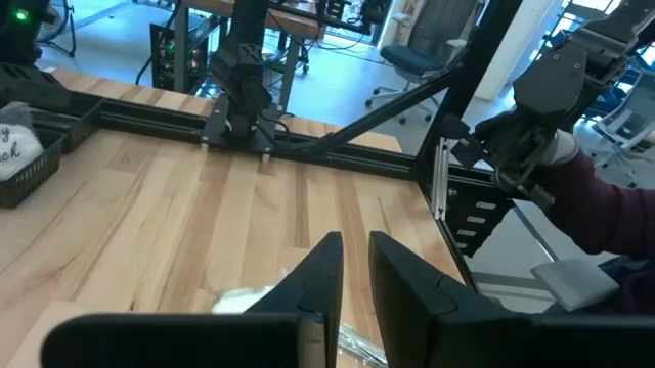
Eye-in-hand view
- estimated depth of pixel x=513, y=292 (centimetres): 174
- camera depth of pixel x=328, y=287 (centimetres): 7
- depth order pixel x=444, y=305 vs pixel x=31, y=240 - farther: pixel x=31, y=240
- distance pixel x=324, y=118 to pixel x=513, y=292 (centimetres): 181
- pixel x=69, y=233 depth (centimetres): 38
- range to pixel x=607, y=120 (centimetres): 344
